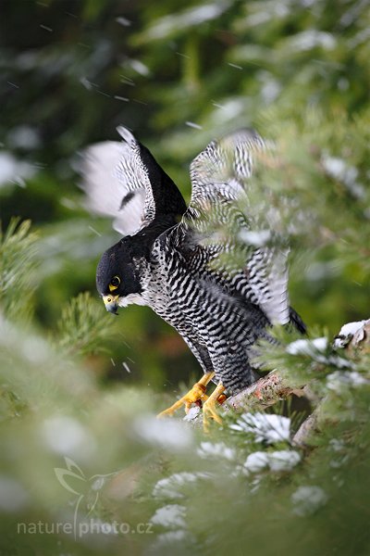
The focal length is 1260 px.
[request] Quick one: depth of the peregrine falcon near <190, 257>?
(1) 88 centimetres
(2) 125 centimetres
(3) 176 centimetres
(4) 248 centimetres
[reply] (3)
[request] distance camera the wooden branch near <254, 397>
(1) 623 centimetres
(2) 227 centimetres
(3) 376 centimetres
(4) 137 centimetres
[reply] (4)
